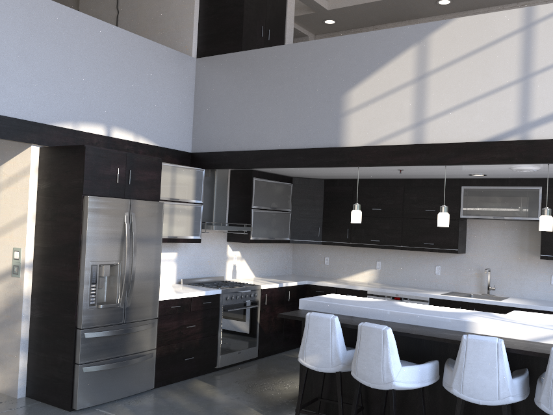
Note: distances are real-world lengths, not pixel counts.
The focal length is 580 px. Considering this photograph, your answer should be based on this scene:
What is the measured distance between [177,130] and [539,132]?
3.76 meters

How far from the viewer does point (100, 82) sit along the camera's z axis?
5626mm

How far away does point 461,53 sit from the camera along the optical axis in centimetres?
501

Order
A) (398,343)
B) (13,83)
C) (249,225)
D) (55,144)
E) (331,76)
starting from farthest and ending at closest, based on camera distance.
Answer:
(249,225), (331,76), (55,144), (13,83), (398,343)

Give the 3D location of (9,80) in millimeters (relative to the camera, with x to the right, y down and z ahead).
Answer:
(-2222, -1059, 4861)

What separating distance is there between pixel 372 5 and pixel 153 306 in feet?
16.3

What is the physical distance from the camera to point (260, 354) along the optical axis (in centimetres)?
687

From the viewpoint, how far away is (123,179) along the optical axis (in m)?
5.10

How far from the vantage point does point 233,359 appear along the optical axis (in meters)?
6.38

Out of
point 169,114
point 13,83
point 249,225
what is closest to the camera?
point 13,83

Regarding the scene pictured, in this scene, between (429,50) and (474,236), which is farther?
(474,236)

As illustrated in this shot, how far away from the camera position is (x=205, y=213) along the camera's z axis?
22.0 feet

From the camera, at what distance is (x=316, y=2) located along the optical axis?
7754 millimetres

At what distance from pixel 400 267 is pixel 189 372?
325 centimetres

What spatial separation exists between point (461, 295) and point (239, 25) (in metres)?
4.04

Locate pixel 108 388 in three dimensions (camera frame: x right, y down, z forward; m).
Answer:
(-1.44, 1.55, 4.92)

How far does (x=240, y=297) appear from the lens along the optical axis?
646 cm

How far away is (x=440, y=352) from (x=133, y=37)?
425cm

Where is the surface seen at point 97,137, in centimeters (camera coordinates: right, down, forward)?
(-172, -67, 558)

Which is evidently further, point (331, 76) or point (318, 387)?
point (331, 76)

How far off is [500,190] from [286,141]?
2.64 m

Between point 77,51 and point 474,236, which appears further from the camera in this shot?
point 474,236

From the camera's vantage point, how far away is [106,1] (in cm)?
765
